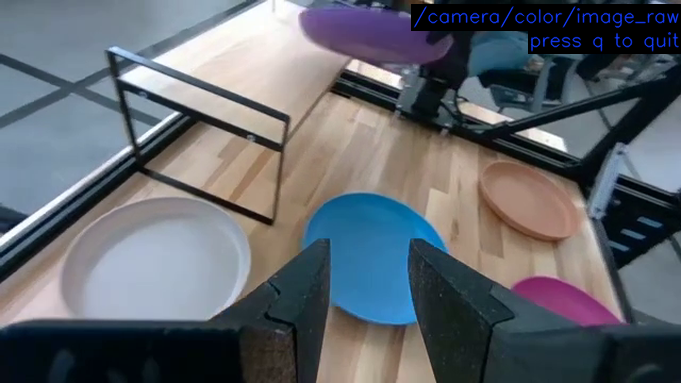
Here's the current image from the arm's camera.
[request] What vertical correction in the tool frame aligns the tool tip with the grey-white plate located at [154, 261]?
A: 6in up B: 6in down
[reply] B
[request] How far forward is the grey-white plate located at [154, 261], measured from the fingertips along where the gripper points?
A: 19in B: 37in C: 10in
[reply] C
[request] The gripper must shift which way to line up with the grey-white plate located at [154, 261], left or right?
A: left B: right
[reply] A
